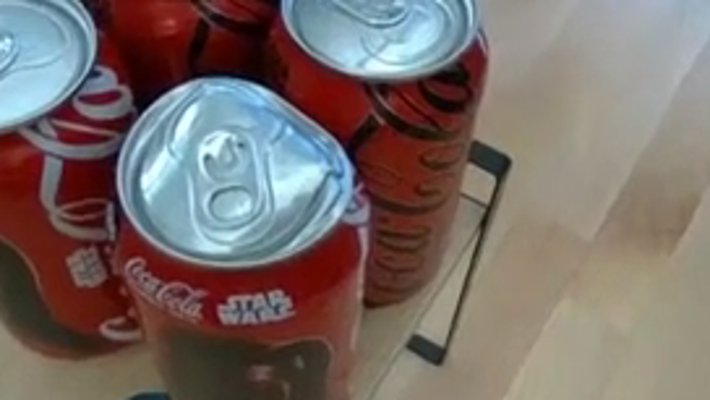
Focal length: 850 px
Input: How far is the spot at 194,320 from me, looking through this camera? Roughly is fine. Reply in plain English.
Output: Along the camera's viewing axis, the spot at 194,320 is 0.20 meters out.
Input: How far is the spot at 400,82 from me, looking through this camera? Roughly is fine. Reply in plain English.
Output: Along the camera's viewing axis, the spot at 400,82 is 0.22 meters out.
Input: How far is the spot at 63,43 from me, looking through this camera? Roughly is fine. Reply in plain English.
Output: Along the camera's viewing axis, the spot at 63,43 is 0.22 meters out.
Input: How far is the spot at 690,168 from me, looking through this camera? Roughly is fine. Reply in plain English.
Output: Along the camera's viewing axis, the spot at 690,168 is 0.56 meters out.
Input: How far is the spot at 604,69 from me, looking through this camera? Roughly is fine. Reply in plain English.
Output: Along the camera's viewing axis, the spot at 604,69 is 0.61 meters out.
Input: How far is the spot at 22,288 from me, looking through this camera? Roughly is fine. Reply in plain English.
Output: Along the camera's viewing axis, the spot at 22,288 is 0.25 meters out.
